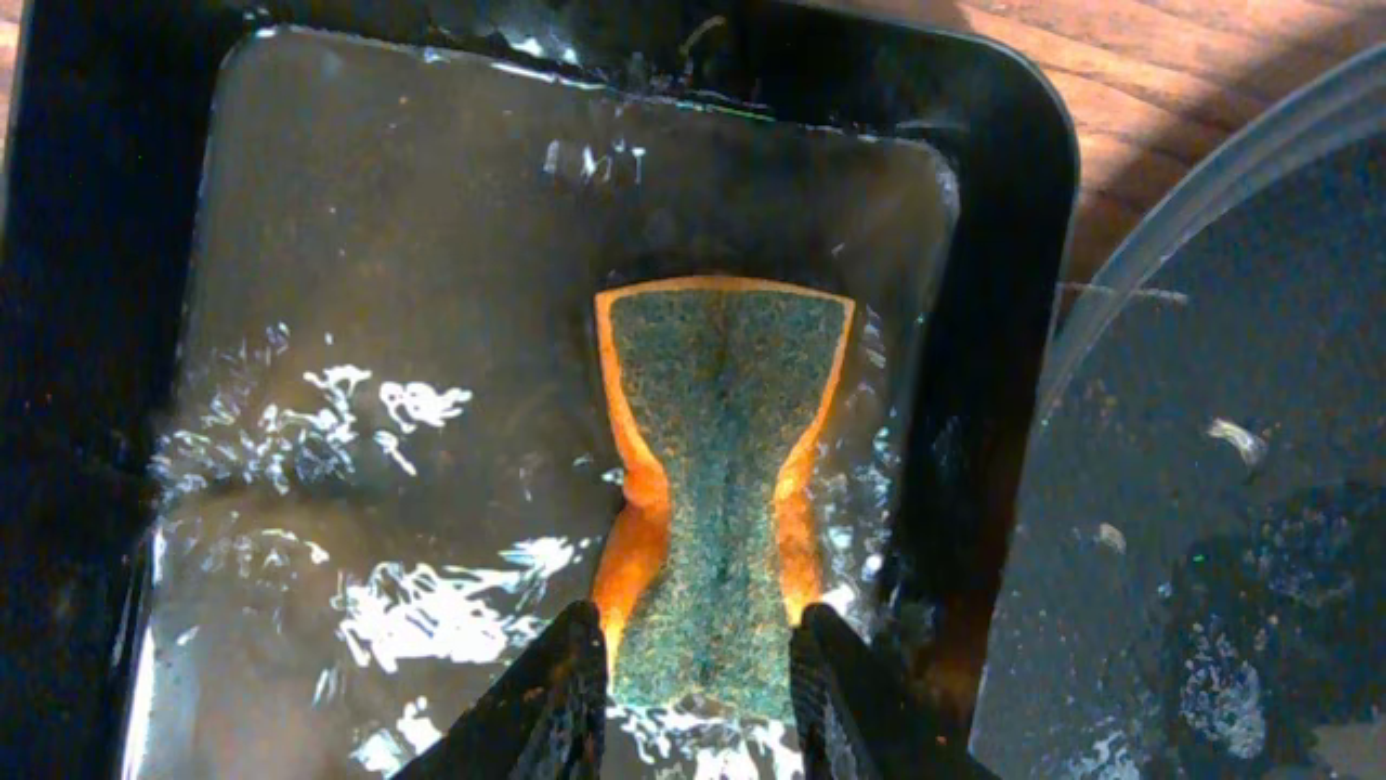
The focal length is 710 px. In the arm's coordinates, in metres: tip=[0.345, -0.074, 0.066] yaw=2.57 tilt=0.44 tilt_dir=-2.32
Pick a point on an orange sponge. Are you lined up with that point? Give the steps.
Orange sponge: pixel (726, 458)
Where the gripper would land: (679, 562)
Gap right in the picture ≈ 0.009 m
Gap up in the picture ≈ 0.020 m
Picture right, in the arm's axes = (cos(yaw), sin(yaw)) = (cos(2.57), sin(2.57)) = (-0.841, 0.541)
Picture up, in the arm's axes = (-sin(yaw), cos(yaw)) = (-0.541, -0.841)
Move = gap right * picture right + gap up * picture up = 0.009 * (-0.841, 0.541) + 0.020 * (-0.541, -0.841) = (-0.018, -0.012) m
Target = tip + move = (0.345, -0.074) + (-0.018, -0.012) = (0.327, -0.086) m
Length of the move = sqrt((-0.018)^2 + (-0.012)^2) = 0.022 m
Lined up (within 0.02 m)? 0.022 >= 0.02, so no
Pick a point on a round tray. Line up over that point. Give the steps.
Round tray: pixel (1224, 488)
Where the gripper would land: (679, 562)
Gap right in the picture ≈ 0.138 m
Gap up in the picture ≈ 0.009 m
Picture right, in the arm's axes = (cos(yaw), sin(yaw)) = (cos(2.57), sin(2.57)) = (-0.841, 0.541)
Picture up, in the arm's axes = (-sin(yaw), cos(yaw)) = (-0.541, -0.841)
Move = gap right * picture right + gap up * picture up = 0.138 * (-0.841, 0.541) + 0.009 * (-0.541, -0.841) = (-0.121, 0.067) m
Target = tip + move = (0.345, -0.074) + (-0.121, 0.067) = (0.224, -0.007) m
Length of the move = sqrt((-0.121)^2 + 0.067^2) = 0.138 m
Lined up before moving (within 0.02 m)? 0.138 >= 0.02, so no
